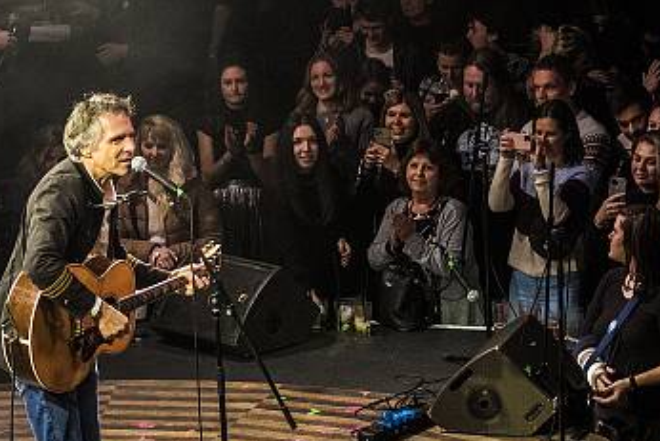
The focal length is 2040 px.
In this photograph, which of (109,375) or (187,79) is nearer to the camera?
(109,375)

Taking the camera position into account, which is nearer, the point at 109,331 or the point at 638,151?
the point at 109,331

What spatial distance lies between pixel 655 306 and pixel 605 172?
7.00 ft

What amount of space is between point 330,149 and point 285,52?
1480 millimetres

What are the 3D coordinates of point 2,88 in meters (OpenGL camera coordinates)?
(-2.06, 0.83, -12.83)

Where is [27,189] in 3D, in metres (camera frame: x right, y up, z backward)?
(-1.74, 0.18, -11.75)

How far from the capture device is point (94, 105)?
6845mm

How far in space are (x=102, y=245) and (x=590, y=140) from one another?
2.47 m

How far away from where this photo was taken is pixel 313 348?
1024cm

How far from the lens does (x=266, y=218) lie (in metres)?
10.8

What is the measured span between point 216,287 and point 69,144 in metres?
0.72

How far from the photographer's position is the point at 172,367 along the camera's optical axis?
9977 millimetres

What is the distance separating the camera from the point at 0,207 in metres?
12.7

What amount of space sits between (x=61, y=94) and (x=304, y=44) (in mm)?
1652

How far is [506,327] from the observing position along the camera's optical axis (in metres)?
8.83

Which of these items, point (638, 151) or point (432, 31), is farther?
point (432, 31)

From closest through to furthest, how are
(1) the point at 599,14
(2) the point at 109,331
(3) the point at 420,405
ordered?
1. (2) the point at 109,331
2. (3) the point at 420,405
3. (1) the point at 599,14

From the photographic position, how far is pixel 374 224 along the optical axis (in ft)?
35.0

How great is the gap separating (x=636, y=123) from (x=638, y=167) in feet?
2.93

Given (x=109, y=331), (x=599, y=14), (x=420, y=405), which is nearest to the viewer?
(x=109, y=331)

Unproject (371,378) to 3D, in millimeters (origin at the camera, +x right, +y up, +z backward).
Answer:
(195, -754, -9707)

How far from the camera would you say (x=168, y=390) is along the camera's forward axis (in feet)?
31.5

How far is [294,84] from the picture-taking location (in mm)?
11966
